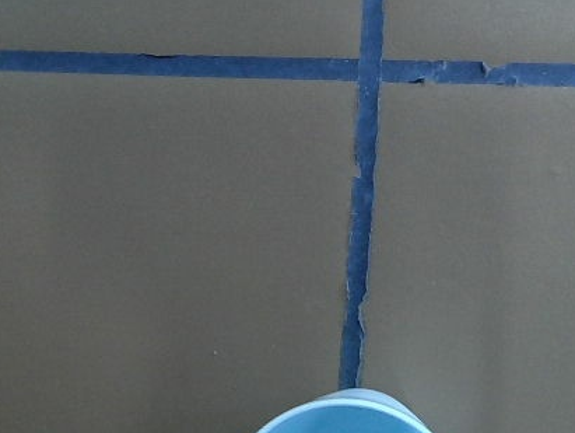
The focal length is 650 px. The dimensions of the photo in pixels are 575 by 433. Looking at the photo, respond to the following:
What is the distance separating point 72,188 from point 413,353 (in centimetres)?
16.9

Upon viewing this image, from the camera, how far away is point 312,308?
0.906 feet

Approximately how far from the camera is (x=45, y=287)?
29.8 cm

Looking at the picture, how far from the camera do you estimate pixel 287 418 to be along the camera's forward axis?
0.639 ft

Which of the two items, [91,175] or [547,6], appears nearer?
[547,6]

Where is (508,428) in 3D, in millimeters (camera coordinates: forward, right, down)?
(257, 91, 87)

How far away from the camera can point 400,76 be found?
0.915ft

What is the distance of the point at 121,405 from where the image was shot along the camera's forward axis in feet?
0.941

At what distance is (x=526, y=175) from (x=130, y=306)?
0.591ft

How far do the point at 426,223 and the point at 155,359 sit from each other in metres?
0.132

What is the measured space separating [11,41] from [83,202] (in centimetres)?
8.4

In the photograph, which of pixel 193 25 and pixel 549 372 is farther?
pixel 193 25

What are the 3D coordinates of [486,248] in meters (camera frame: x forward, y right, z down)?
(0.266, 0.083, 0.013)

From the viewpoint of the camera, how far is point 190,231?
289mm

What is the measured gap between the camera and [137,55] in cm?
30.1

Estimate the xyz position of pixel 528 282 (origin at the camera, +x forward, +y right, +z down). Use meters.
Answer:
(0.262, 0.100, 0.027)

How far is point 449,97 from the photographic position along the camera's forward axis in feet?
0.900

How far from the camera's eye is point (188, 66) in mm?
296

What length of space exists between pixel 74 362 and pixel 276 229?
0.355 ft

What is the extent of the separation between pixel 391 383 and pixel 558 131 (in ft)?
0.415

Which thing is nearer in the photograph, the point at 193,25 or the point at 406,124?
the point at 406,124
